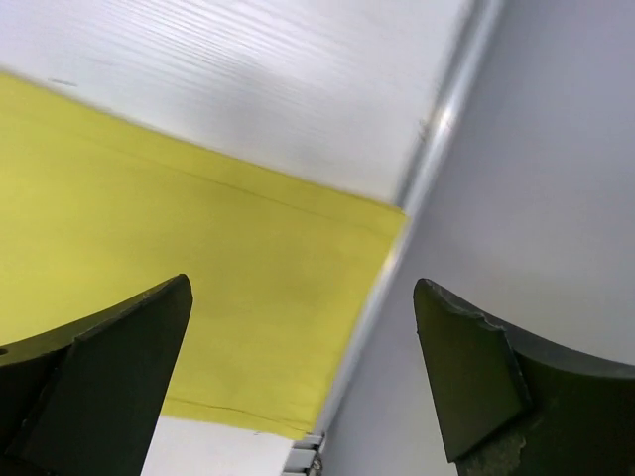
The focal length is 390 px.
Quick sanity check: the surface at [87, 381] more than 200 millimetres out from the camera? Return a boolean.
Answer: false
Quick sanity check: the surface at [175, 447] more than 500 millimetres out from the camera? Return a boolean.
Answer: false
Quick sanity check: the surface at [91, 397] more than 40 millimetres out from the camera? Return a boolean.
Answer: true
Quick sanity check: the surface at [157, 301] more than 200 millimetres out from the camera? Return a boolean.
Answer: false
